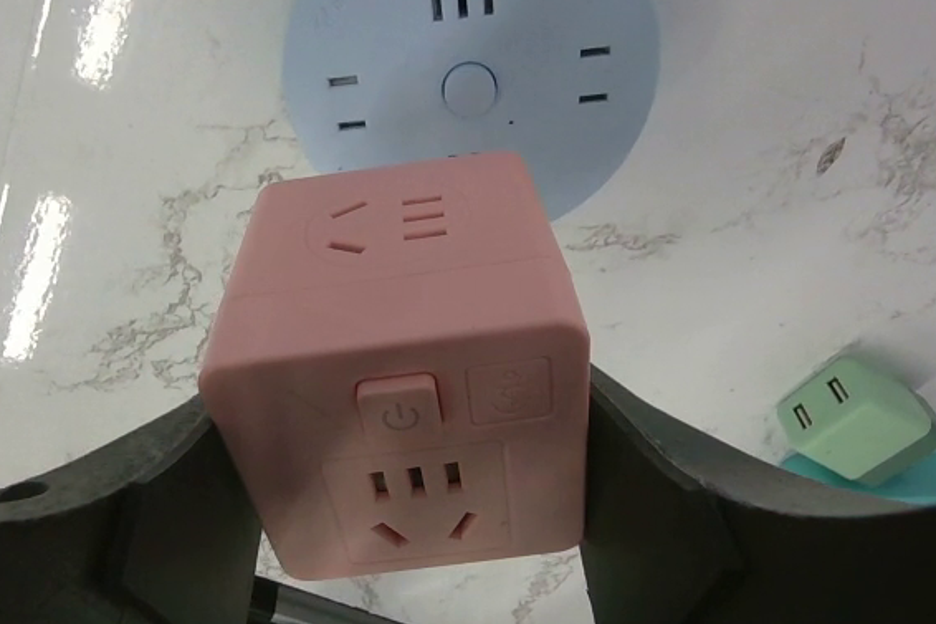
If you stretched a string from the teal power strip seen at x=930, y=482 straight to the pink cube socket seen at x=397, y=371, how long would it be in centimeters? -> 29.3 centimeters
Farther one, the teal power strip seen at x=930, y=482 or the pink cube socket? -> The teal power strip
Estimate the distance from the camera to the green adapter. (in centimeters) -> 25.0 centimeters
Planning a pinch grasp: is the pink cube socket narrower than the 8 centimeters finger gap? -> Yes
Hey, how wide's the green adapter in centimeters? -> 4.6 centimeters
